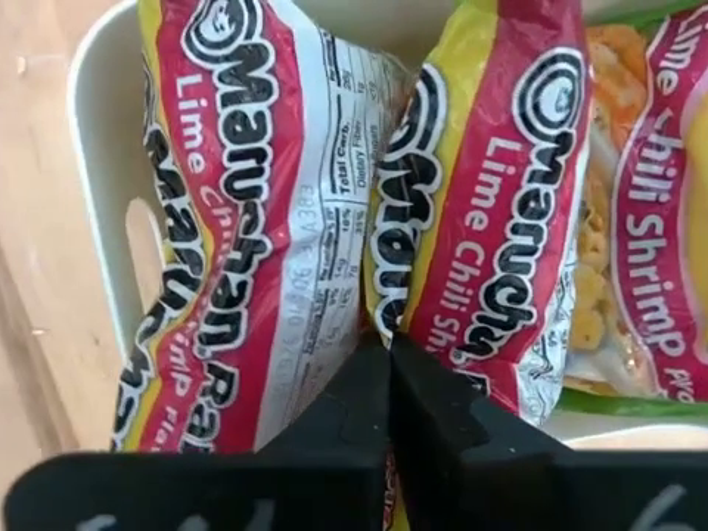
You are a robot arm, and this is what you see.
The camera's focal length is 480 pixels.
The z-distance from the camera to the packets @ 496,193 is 97 mm.
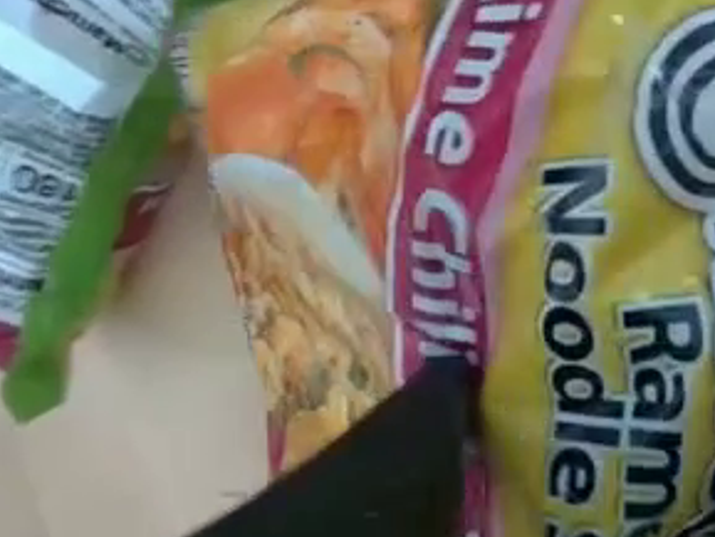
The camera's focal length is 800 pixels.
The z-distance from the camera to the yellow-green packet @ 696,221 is 79 mm.
